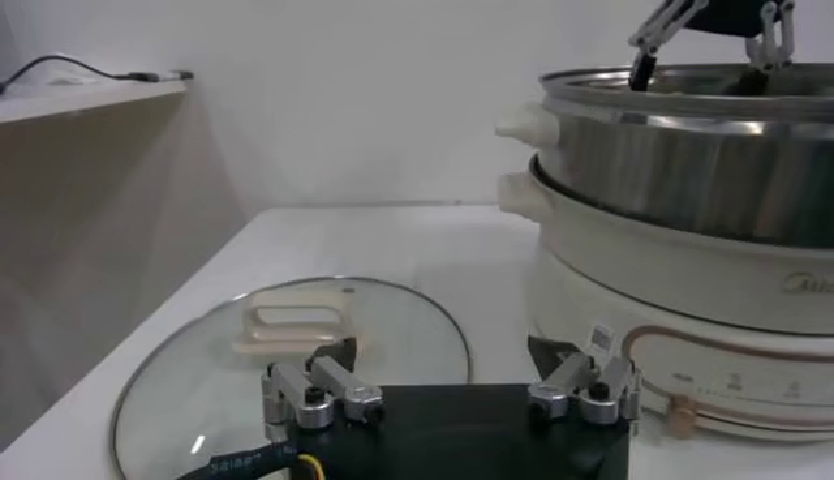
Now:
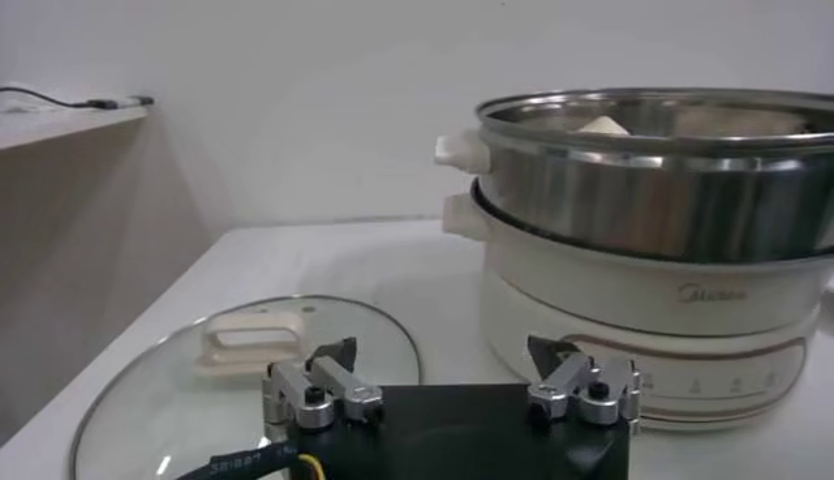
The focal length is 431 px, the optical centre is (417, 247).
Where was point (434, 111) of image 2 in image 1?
[479, 91]
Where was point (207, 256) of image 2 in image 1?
[243, 234]
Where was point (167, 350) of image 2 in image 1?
[207, 325]
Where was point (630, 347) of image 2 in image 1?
[717, 344]
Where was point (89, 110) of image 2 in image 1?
[130, 82]
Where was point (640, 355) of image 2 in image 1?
[731, 353]
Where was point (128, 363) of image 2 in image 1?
[165, 337]
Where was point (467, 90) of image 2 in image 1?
[515, 69]
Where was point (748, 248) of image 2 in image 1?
out of view
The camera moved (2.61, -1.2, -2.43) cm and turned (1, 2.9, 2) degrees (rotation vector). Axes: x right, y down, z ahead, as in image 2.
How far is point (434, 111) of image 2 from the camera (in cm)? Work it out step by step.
Match in image 1: (479, 91)
Lens distortion: small
With the camera's turn undone = (479, 91) rotated by (-1, -2.9, -2) degrees = (451, 99)
Disparity in x = 451 - 434 = 17 px
Pixels from centre = 451 - 417 = 34 px
Depth = (focal length · move right - pixels from centre · move ahead) / disparity = (431 · 2.61 - 34 · (-2.43)) / 17 = (1124.91 - (-82.62)) / 17 = 1207.53 / 17 = 71.0 cm
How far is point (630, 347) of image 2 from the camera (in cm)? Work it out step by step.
Match in image 1: (717, 344)
Lens distortion: small
With the camera's turn undone = (717, 344) rotated by (-1, -2.9, -2) degrees = (690, 339)
Disparity in x = 690 - 630 = 60 px
Pixels from centre = 690 - 417 = 273 px
Depth = (focal length · move right - pixels from centre · move ahead) / disparity = (431 · 2.61 - 273 · (-2.43)) / 60 = (1124.91 - (-663.39)) / 60 = 1788.3 / 60 = 29.8 cm
